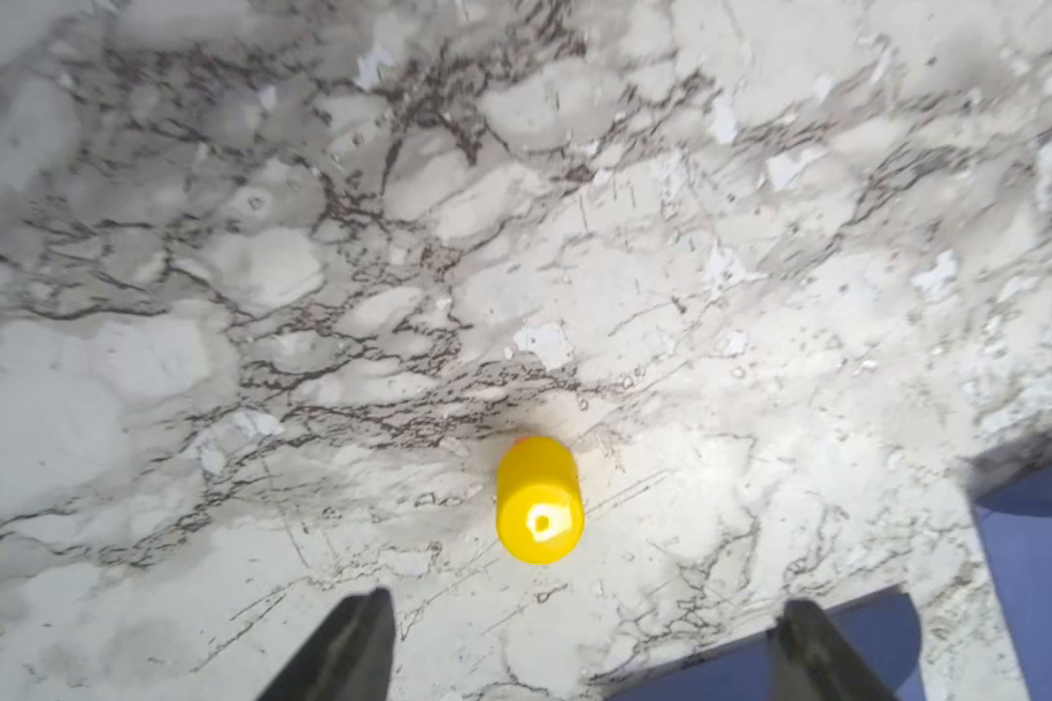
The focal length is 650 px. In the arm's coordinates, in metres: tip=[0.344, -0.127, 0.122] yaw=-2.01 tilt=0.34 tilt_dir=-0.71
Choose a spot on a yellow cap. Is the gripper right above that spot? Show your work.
Yellow cap: pixel (540, 491)
Going straight down, the gripper lands at: (538, 379)
Gap right in the picture ≈ -0.001 m
Gap up in the picture ≈ -0.021 m
Picture right, in the arm's axes = (cos(yaw), sin(yaw)) = (cos(-2.01), sin(-2.01)) = (-0.425, -0.905)
Picture up, in the arm's axes = (-sin(yaw), cos(yaw)) = (0.905, -0.425)
Move = gap right * picture right + gap up * picture up = -0.001 * (-0.425, -0.905) + (-0.021) * (0.905, -0.425) = (-0.019, 0.010) m
New position = tip + move = (0.344, -0.127) + (-0.019, 0.010) = (0.325, -0.117) m
Distance to move = sqrt((-0.019)^2 + 0.010^2) = 0.021 m
Lined up (within 0.02 m)? 0.021 >= 0.02, so no
